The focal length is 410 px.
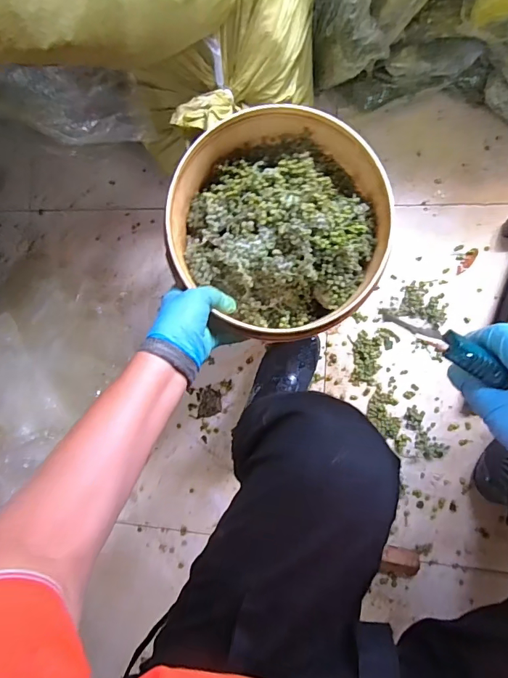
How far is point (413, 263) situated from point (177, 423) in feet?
1.660

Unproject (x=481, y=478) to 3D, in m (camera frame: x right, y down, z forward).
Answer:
(0.348, 0.212, 0.631)

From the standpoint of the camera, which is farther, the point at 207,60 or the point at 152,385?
the point at 207,60

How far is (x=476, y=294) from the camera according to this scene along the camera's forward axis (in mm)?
685

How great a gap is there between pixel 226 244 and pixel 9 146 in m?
0.639

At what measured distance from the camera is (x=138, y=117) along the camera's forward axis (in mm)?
641

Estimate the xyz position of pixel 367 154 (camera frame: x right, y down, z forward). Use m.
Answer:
(0.129, -0.211, 0.471)

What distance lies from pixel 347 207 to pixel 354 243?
0.137 ft

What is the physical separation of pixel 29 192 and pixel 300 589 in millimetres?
896

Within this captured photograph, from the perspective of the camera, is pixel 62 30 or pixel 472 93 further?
pixel 472 93

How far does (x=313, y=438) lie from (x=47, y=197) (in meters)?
0.817

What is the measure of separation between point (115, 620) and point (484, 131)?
106.8 cm

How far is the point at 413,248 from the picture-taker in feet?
2.318

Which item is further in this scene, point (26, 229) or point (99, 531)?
point (26, 229)

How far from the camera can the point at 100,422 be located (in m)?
0.358

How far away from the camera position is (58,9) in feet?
0.954

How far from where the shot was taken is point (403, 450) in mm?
697

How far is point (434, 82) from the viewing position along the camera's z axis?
68.9cm

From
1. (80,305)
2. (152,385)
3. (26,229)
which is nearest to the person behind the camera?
(152,385)

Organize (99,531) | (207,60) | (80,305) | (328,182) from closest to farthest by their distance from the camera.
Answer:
(99,531) → (328,182) → (207,60) → (80,305)

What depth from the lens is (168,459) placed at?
77.7 centimetres

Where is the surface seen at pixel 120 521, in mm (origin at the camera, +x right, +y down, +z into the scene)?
(-255, 347, 786)

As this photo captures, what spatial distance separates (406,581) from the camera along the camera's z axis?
69.4 centimetres
